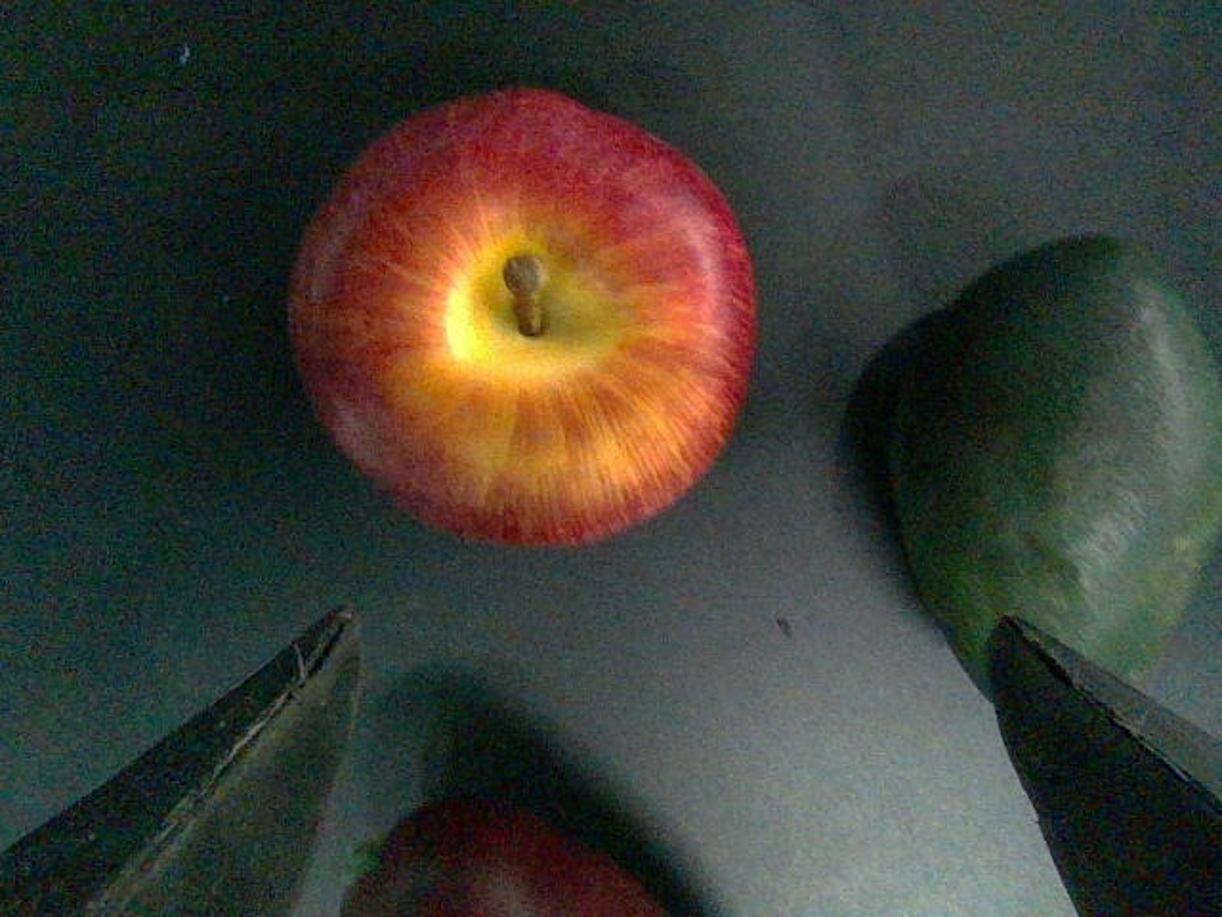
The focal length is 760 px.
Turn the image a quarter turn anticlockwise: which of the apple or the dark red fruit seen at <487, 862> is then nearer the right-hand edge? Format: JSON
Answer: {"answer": "the dark red fruit"}
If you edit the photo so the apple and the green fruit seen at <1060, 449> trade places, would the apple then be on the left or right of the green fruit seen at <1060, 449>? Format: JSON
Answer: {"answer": "right"}
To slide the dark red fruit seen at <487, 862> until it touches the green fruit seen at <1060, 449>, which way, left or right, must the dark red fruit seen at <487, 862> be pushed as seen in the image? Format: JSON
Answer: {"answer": "right"}
